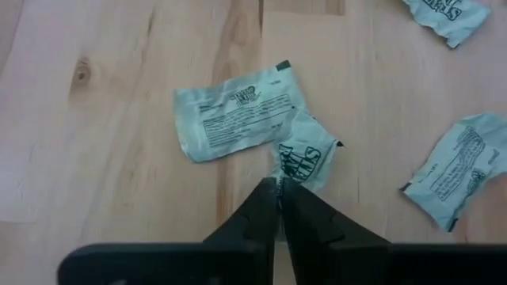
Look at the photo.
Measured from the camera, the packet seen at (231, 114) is 117 mm away.
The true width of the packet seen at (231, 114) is 33 mm.
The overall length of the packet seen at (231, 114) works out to 59 mm.
